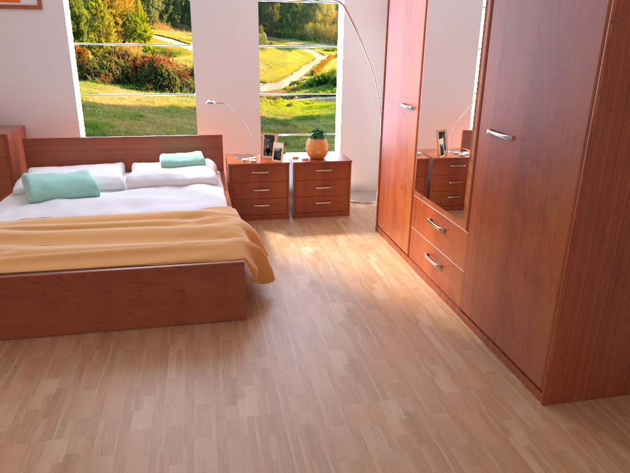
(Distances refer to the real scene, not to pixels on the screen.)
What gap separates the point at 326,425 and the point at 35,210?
2.21 metres

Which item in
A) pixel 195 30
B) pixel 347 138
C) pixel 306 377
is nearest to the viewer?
pixel 306 377

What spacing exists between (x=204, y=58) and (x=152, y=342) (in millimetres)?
2627

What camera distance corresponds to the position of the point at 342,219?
13.4 feet

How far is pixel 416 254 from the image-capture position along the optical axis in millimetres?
3141

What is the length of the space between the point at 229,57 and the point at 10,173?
1.82 m

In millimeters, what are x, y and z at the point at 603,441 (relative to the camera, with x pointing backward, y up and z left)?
(-1817, -683, -962)

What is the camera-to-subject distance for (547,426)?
6.19 feet

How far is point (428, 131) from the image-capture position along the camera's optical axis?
2.85 metres

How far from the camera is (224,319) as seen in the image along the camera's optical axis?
256cm

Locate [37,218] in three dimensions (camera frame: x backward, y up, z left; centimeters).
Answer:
(-290, 9, 147)

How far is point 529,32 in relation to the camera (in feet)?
6.41

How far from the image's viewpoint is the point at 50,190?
10.8 ft

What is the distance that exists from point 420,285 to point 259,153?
6.01 ft

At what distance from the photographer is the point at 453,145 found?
2.58 metres

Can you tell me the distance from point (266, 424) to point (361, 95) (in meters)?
3.32

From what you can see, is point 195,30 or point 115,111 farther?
point 115,111

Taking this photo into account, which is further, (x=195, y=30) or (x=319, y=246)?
(x=195, y=30)

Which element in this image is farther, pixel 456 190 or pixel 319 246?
pixel 319 246

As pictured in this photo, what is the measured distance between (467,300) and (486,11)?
1254 mm

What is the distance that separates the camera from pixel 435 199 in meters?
2.82

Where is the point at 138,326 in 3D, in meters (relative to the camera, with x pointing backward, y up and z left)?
(-2.48, -0.41, 0.80)

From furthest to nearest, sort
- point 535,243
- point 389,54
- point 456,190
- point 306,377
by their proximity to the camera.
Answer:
point 389,54 → point 456,190 → point 306,377 → point 535,243
